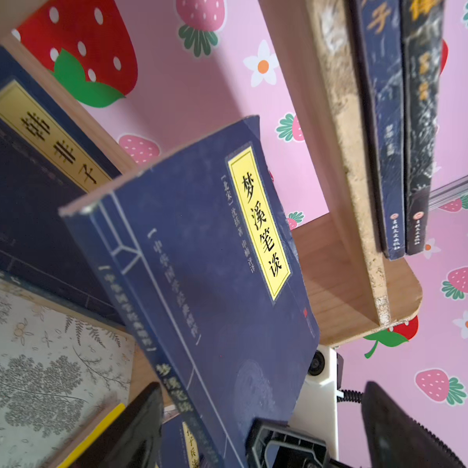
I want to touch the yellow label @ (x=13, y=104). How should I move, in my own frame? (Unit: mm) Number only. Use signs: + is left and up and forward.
[168, 89, 141]

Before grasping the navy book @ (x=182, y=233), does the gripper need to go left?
yes

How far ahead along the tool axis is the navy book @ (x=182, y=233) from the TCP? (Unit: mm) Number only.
37

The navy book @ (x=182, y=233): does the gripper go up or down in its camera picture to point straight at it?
up

